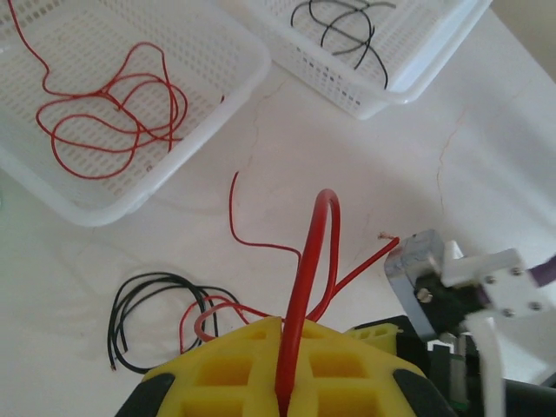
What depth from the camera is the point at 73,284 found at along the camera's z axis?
0.362 meters

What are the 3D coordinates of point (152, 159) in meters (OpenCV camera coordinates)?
(-0.152, -0.059, 0.411)

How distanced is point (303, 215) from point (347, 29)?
1.011 feet

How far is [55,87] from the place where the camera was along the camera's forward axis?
42.6 cm

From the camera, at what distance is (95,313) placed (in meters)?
0.356

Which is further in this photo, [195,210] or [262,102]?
[262,102]

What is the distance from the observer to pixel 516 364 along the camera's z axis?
39.4 cm

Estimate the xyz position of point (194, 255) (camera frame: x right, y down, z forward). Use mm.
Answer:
(-96, 54, 388)

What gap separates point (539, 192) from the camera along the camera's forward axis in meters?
0.477

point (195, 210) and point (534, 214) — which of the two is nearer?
point (195, 210)

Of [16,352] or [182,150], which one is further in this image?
[16,352]

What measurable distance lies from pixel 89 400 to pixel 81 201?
0.668ft

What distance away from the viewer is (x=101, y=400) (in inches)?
13.03

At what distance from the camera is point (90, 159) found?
1.317ft

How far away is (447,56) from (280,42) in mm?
201

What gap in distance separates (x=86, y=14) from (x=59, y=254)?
0.333 meters

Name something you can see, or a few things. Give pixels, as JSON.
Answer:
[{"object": "thick-looking red cable", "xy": [317, 252]}]

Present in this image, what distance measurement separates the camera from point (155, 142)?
419 mm
